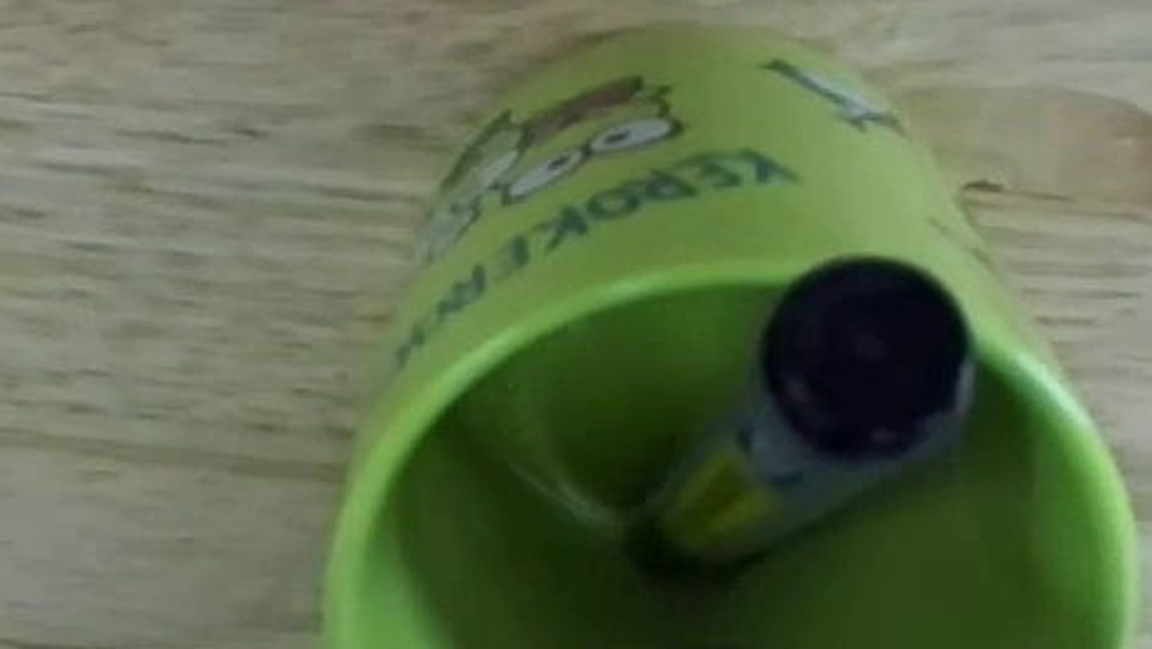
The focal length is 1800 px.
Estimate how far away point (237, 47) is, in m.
0.26
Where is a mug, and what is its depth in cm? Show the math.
Location: (701, 229)
Opposite edges: (347, 474), (1084, 406)
Apparent size = sqrt((1084 - 347)**2 + (474 - 406)**2) = 740 px
Physical size ~ 7.3 cm
Depth = focal length * physical size / apparent size = 1800 * 7.3 / 740 = 17.8 cm
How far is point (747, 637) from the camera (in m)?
0.26
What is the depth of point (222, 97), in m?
0.26
